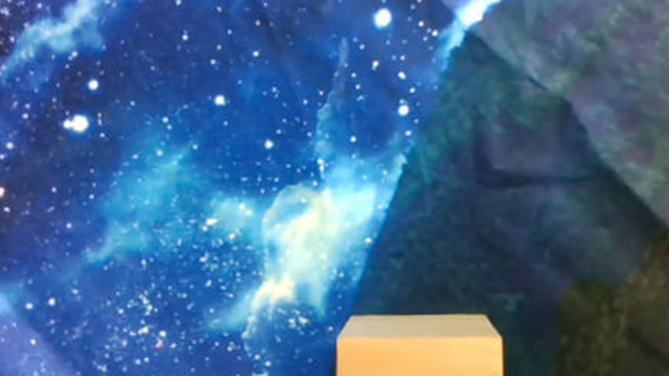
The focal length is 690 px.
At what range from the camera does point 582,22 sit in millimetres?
303

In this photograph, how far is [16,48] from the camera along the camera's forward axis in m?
0.331

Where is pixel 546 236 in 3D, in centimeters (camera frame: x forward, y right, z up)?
(30.0, 9.4, -2.1)

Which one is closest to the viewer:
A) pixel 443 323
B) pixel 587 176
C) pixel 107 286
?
pixel 443 323

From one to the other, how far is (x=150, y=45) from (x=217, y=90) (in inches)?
1.44

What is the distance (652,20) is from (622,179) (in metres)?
0.072

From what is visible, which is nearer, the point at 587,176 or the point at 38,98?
the point at 587,176

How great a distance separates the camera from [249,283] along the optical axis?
0.314m

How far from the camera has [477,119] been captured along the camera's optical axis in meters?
0.306

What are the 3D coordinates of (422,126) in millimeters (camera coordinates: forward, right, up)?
(309, 39, 28)

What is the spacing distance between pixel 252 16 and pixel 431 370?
0.578ft

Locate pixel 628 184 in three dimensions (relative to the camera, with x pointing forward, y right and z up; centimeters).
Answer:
(29.7, 13.1, 0.2)

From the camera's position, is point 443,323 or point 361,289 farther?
point 361,289

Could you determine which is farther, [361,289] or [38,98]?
[38,98]

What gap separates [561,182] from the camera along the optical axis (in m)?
0.301

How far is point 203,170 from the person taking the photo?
0.319 meters

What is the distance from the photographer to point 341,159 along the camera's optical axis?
312 mm

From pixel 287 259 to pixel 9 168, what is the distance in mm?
132

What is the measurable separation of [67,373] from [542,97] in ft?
0.809

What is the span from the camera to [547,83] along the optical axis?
303 millimetres

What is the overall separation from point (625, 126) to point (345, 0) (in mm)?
137

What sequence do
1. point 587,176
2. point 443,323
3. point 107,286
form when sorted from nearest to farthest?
point 443,323
point 587,176
point 107,286

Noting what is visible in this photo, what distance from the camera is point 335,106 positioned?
314 millimetres
